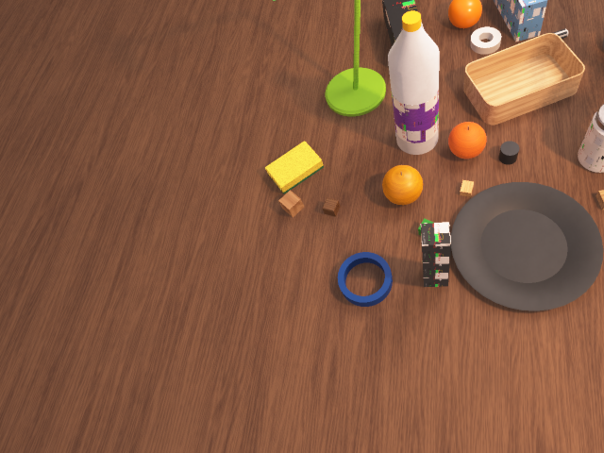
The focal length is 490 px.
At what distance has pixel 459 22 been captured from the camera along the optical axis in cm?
112.3

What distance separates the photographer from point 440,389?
2.632ft

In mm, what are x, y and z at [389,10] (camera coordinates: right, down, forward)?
(204, -503, 1141)

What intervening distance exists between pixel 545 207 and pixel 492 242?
0.120 meters

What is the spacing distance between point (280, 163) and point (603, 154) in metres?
0.619

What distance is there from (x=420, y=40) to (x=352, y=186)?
0.330 m

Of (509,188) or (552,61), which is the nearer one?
(509,188)

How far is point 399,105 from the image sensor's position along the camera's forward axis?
911 millimetres

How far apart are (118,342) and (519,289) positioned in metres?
0.760

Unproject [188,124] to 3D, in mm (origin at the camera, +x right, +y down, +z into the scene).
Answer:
(-277, -251, 1219)

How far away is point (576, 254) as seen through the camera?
33.16 inches

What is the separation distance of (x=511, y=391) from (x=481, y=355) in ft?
0.230

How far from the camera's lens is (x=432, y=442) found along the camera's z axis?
76.9 cm

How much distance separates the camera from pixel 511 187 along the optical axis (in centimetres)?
92.4

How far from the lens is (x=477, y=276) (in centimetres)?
86.1

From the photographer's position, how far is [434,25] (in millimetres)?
1185

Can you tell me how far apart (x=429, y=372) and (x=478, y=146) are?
17.22 inches

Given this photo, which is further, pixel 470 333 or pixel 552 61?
pixel 552 61

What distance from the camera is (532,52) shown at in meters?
1.053

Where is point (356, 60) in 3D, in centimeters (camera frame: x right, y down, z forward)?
(11.8, -35.7, 105.8)

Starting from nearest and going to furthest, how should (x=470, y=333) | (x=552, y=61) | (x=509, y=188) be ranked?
(x=470, y=333) → (x=509, y=188) → (x=552, y=61)

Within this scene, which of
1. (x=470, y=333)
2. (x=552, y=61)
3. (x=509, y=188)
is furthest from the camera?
(x=552, y=61)
